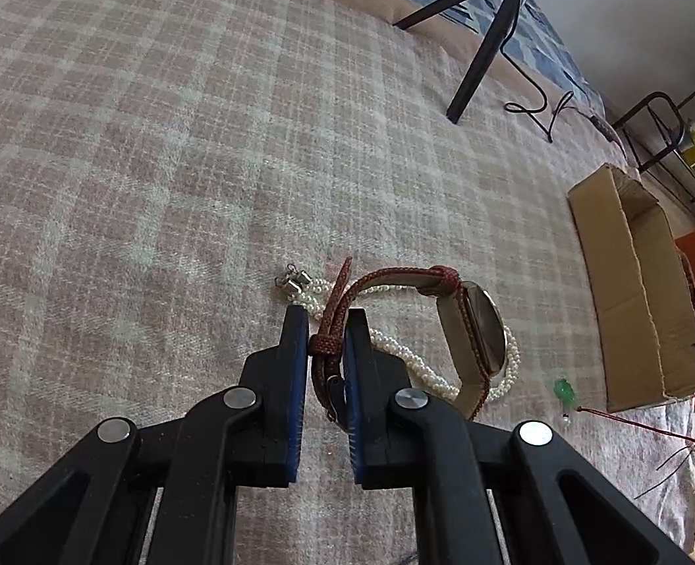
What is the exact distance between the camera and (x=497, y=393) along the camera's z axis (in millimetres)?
261

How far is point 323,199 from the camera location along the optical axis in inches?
9.98

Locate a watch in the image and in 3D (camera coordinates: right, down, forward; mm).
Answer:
(479, 348), at (40, 21, 119)

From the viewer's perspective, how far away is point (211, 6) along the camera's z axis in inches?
10.60

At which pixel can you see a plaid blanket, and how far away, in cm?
(70, 170), 17.9 cm

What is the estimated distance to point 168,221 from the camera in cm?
20.0

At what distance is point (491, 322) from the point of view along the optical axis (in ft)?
0.405

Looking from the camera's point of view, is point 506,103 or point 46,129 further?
point 506,103

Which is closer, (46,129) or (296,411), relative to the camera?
(296,411)

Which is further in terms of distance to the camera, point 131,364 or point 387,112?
point 387,112

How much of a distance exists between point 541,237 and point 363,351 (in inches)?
12.41

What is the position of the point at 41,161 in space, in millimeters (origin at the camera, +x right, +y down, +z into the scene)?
(-169, -60, 170)

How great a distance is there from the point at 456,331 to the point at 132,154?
0.639 feet

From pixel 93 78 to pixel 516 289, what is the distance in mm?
349

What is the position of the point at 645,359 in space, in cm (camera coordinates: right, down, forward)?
(26.8, 8.2, 29.1)

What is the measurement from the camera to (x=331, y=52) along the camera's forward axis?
316mm

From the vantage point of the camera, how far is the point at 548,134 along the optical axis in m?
0.448

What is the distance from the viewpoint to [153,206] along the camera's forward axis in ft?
0.652

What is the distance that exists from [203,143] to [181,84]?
0.170ft
